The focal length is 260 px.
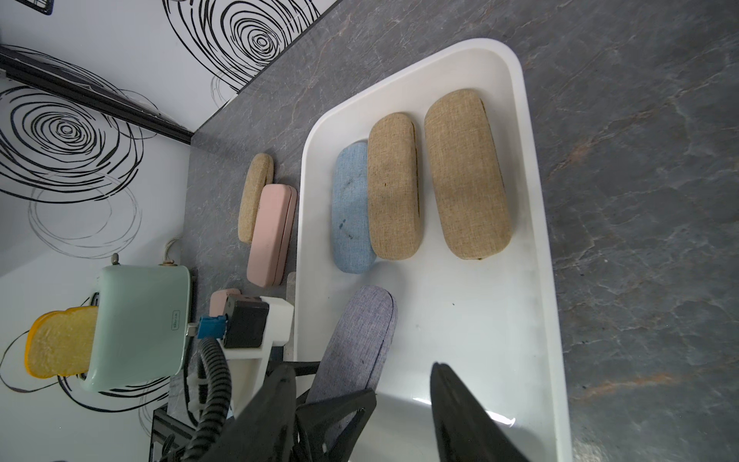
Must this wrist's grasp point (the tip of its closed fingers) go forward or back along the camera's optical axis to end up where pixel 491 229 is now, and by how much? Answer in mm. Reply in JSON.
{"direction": "forward", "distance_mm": 131}

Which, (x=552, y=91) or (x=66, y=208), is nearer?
(x=552, y=91)

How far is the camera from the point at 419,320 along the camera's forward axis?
0.933 feet

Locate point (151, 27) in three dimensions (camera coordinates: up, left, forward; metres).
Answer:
(0.394, 0.438, 0.537)

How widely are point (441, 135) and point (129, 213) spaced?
0.82 metres

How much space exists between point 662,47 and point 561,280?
0.615 feet

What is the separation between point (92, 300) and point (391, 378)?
65.9 centimetres

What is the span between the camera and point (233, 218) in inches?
22.20

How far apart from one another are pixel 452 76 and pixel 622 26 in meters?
0.14

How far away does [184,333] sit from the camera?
0.58 meters

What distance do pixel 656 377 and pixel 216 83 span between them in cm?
88.2

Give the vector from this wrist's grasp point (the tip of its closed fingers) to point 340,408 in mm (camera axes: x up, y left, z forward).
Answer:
(-78, 17, 105)

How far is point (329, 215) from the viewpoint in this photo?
1.132 feet

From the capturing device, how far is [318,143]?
0.34 metres

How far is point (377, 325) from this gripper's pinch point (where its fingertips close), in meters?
0.15

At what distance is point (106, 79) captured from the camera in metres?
0.66

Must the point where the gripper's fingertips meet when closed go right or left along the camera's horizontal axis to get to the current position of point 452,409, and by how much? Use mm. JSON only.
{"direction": "right", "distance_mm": 25}

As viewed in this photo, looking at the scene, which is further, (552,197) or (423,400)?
(423,400)

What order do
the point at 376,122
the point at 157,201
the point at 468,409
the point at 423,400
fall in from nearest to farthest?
the point at 468,409
the point at 423,400
the point at 376,122
the point at 157,201

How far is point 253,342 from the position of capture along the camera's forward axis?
0.626 feet

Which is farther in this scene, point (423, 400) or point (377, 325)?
point (423, 400)

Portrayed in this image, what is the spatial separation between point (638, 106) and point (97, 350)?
81.4 centimetres

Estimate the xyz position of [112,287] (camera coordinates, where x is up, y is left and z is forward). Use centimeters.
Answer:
(-10.5, 48.8, 50.5)

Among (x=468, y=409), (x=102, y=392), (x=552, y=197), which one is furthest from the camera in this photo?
(x=102, y=392)

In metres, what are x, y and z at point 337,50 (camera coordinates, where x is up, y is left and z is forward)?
(0.284, 0.042, 0.438)

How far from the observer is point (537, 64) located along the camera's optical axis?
10.03 inches

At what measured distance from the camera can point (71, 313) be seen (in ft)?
1.54
